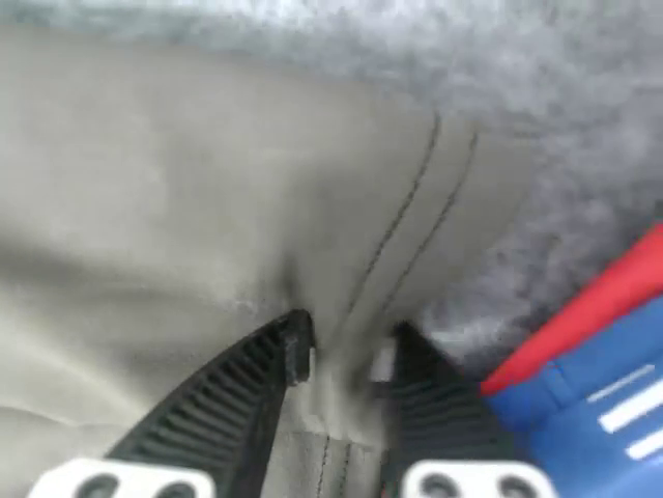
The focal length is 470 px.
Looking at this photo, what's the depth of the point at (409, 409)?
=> 3.6 inches
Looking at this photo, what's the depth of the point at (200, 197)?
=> 4.2 inches
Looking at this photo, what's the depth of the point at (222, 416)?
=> 3.6 inches
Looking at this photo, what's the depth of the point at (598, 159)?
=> 3.9 inches
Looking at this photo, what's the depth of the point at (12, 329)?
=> 4.7 inches
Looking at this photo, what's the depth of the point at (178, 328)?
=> 5.0 inches
